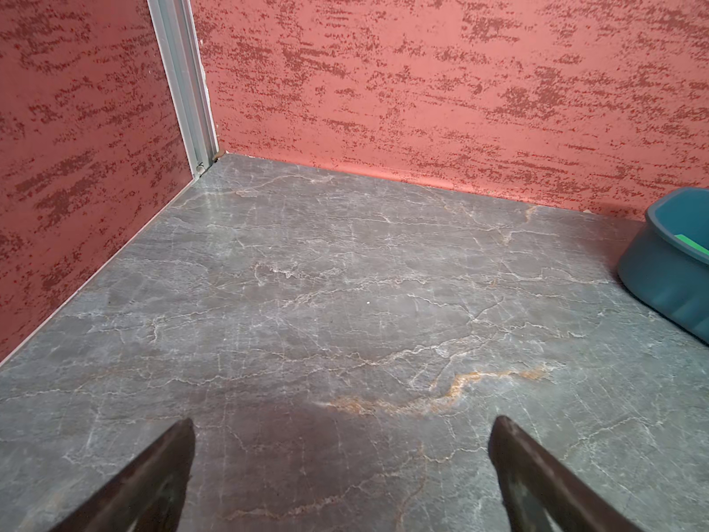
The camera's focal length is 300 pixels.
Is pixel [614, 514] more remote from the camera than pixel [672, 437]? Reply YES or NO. NO.
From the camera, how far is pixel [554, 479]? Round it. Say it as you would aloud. Seven centimetres.
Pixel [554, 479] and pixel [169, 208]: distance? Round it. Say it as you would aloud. Thirty-seven centimetres.
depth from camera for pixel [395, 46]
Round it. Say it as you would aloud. Thirty-five centimetres.
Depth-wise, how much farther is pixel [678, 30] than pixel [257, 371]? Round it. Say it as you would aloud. Ten centimetres.
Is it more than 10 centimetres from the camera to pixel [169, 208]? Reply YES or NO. YES.
